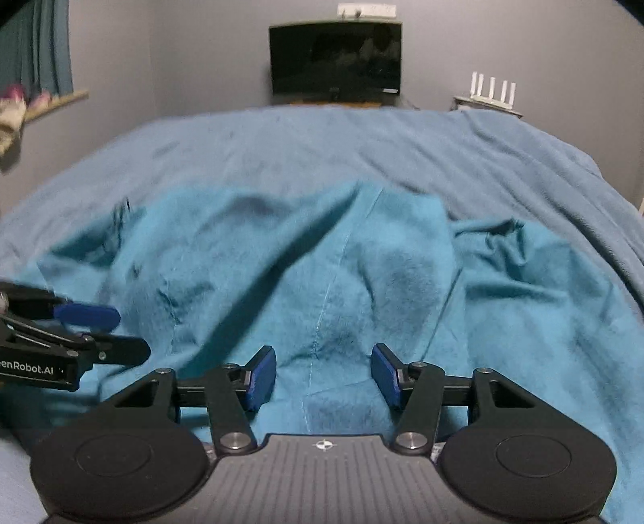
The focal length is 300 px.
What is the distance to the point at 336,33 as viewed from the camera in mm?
1267

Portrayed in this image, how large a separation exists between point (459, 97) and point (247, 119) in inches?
50.25

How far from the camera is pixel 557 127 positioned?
4.266ft

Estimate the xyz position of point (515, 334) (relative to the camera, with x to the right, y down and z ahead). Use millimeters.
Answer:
(152, 43, 204)

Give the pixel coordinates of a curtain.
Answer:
[44,44]

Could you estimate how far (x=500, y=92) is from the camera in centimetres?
132.9

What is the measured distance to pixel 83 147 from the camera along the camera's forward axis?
1422mm

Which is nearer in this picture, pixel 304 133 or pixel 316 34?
pixel 304 133

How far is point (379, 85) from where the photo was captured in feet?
4.733

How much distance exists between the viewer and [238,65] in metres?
1.632

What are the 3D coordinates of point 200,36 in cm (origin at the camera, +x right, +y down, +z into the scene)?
(-91.6, -176.8, 150.3)

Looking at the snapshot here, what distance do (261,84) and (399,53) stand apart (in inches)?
37.26

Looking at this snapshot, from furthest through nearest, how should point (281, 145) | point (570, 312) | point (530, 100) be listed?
point (530, 100)
point (281, 145)
point (570, 312)

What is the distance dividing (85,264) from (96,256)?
30mm

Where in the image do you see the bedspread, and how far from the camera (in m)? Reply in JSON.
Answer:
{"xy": [362, 148], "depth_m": 0.562}

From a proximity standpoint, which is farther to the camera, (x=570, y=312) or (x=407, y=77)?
(x=407, y=77)

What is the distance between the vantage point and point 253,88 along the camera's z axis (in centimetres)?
173.1

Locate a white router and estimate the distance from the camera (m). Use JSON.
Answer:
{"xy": [490, 91], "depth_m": 1.347}

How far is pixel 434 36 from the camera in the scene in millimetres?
1248

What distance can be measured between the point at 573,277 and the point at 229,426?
306 mm

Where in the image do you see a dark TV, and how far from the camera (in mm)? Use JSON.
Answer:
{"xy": [336, 58], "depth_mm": 1378}
